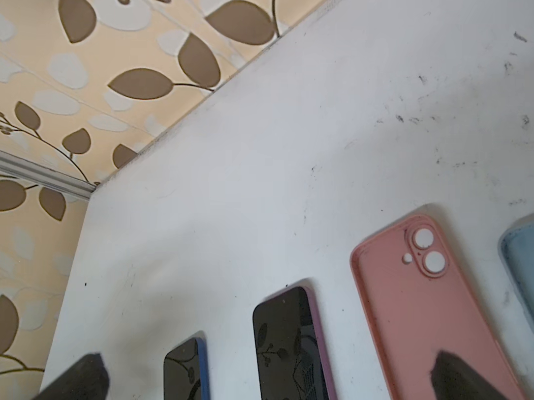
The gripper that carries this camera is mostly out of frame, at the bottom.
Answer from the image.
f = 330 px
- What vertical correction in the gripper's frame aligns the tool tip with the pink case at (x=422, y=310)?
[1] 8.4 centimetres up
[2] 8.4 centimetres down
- 2
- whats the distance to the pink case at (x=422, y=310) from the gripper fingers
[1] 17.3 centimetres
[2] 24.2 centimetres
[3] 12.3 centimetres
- 1
